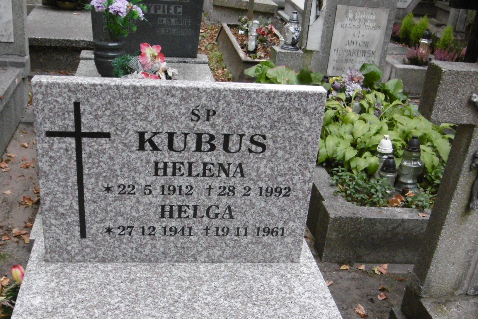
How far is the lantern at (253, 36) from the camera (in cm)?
524.1
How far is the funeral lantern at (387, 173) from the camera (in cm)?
285.4
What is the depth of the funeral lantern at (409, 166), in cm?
293.8
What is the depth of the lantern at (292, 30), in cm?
434.3
